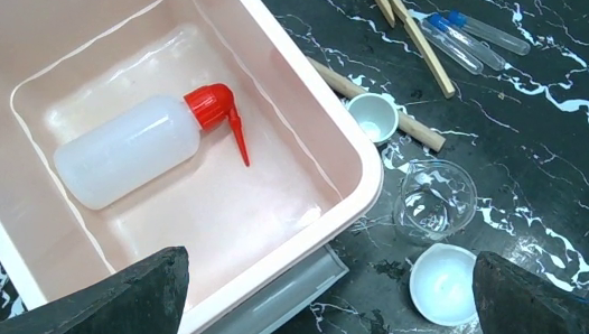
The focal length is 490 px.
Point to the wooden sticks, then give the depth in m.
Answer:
(408, 22), 0.463 m

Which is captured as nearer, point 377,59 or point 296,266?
point 296,266

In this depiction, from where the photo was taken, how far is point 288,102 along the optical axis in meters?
0.369

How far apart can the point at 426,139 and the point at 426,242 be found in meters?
0.092

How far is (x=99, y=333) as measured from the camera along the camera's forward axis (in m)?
0.096

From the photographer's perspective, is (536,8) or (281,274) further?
(536,8)

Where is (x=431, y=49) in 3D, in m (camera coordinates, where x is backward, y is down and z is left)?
(-0.452, -0.109, -0.130)

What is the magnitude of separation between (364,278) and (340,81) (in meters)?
0.179

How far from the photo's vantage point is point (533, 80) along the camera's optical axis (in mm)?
449

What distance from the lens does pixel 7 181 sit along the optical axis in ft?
1.090

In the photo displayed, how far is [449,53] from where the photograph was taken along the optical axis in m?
0.456

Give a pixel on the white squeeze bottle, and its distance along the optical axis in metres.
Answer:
[122,149], 0.399 metres

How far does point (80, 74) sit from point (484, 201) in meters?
0.380

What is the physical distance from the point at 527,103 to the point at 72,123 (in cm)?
42.3

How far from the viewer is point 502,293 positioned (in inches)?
4.62

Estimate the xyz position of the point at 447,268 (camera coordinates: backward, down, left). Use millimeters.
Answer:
(-386, 83, -127)

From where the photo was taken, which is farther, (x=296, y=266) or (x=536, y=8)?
(x=536, y=8)

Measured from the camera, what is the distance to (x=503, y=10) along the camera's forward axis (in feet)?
1.555

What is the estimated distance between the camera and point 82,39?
1.431 feet
